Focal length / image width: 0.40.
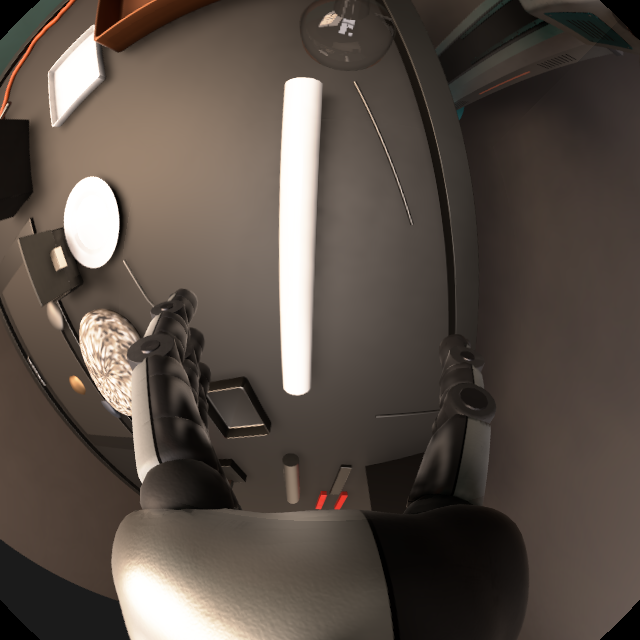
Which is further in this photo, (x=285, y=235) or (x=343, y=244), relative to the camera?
(x=343, y=244)

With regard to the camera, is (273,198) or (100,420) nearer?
(273,198)

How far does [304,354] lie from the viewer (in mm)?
405

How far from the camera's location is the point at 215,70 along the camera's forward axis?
235 mm

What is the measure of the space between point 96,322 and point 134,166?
0.305 meters

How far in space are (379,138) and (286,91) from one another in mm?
146

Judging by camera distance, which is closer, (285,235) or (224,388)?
(285,235)

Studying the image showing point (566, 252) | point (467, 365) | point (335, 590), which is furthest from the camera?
point (566, 252)

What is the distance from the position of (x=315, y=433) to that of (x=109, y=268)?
57.8 cm

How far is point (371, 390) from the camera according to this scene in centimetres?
50.6

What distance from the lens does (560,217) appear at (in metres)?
0.478

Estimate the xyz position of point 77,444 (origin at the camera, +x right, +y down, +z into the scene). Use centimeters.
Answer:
(-195.6, 100.4, 122.0)

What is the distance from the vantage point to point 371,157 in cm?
31.3

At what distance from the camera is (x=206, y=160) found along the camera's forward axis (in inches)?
12.09

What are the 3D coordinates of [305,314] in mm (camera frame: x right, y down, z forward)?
(-21, -8, 374)

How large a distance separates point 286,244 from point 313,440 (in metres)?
0.470

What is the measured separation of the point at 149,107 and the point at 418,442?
94.2 cm

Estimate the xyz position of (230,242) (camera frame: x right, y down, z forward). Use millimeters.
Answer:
(-139, -120, 368)

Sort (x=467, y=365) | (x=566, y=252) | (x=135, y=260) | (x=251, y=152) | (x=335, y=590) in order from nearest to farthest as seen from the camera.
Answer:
(x=335, y=590) < (x=467, y=365) < (x=251, y=152) < (x=135, y=260) < (x=566, y=252)

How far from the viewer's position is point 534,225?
0.612 metres

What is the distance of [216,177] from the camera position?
0.321 meters

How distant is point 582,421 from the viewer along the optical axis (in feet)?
1.553

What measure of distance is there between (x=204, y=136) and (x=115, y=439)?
0.926 m
